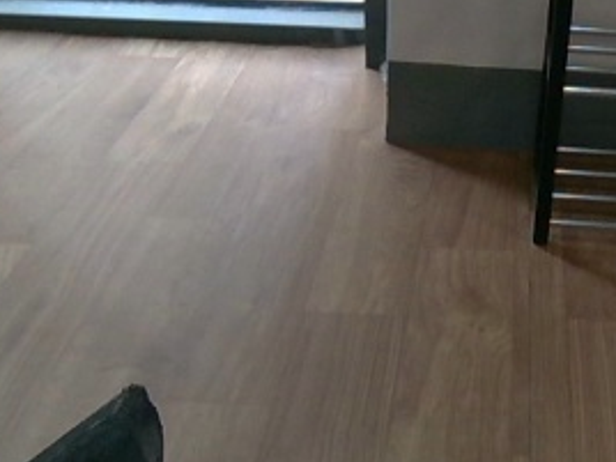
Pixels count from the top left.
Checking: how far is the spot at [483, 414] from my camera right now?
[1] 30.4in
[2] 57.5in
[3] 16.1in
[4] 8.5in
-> 1
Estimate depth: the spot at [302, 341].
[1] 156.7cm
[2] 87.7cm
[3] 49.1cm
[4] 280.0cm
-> 2
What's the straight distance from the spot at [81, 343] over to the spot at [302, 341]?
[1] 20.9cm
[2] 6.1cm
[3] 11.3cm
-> 1
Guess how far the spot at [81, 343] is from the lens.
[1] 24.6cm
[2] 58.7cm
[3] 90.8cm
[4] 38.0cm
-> 3
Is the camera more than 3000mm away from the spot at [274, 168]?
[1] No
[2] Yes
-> 1
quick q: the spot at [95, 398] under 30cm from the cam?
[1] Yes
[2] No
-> 2
